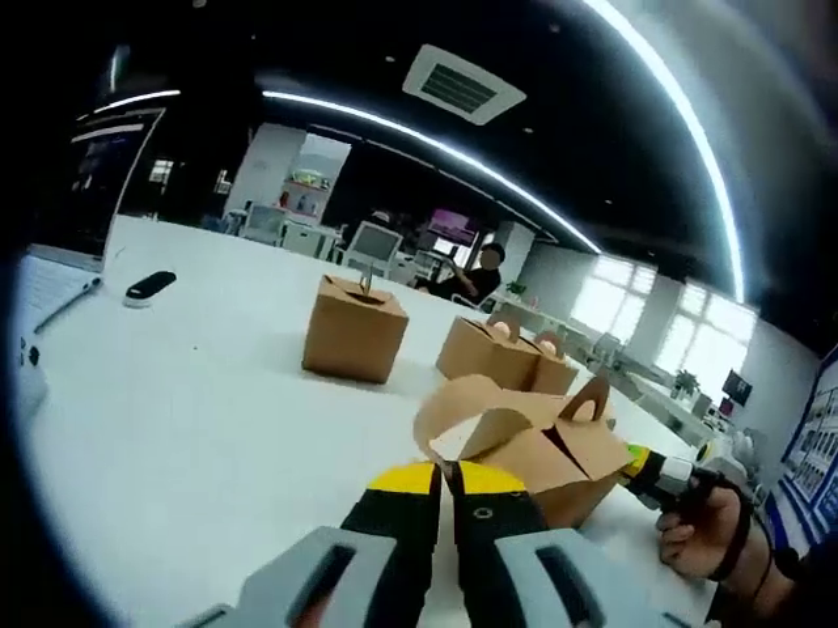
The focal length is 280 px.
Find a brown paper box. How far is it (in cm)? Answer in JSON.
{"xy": [475, 349], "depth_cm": 35.3}
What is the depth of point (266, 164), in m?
3.40
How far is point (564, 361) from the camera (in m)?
0.40
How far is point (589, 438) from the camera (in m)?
0.16
